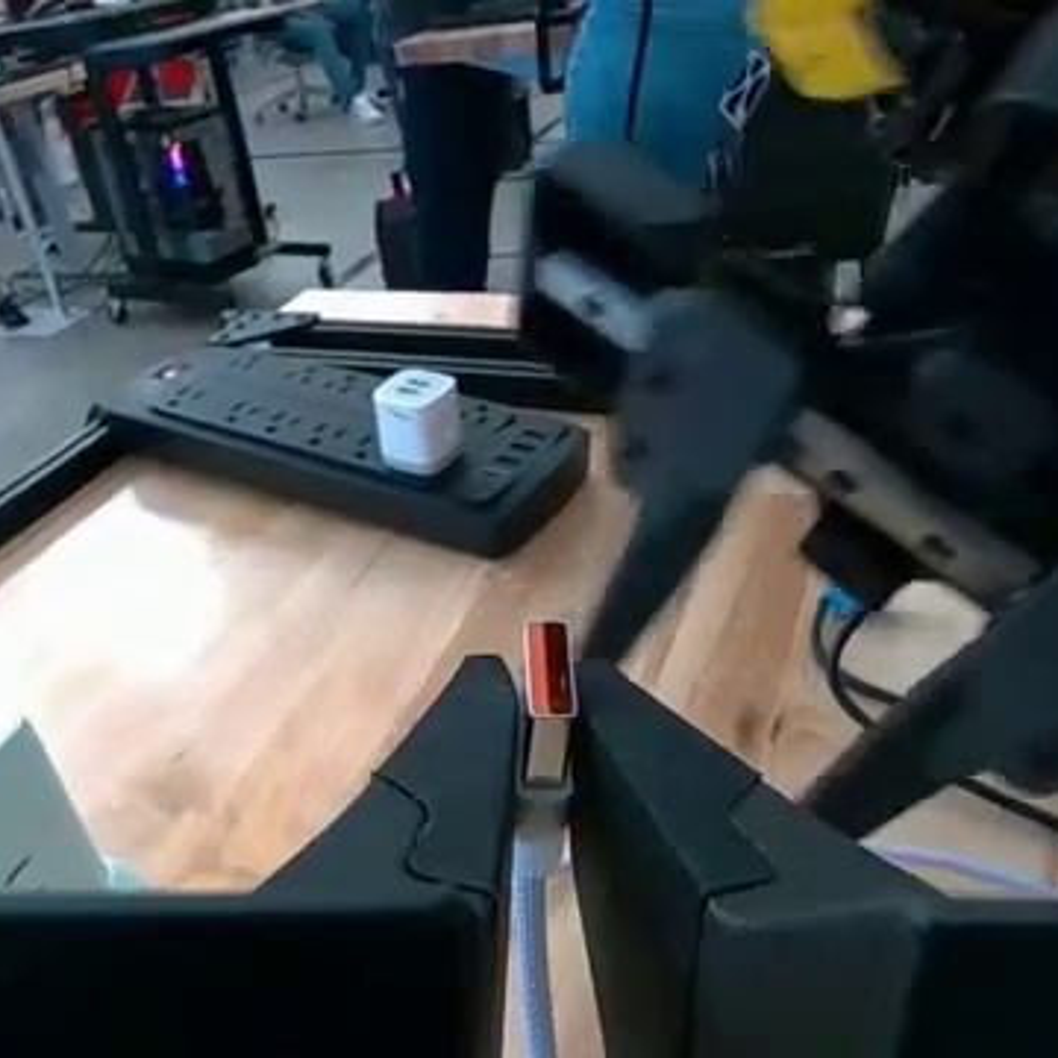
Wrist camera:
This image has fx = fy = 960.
**Told to pick the object farther right in the photo, which should the robot choose: the black power strip at [254, 415] or the white adapter at [418, 398]?
1) the white adapter 2) the black power strip**
1)

**To widen the gap between the black power strip at [254, 415] and the white adapter at [418, 398] by moving only the black power strip at [254, 415], should it be shoved right or left in the image?
1) left 2) right**
1)

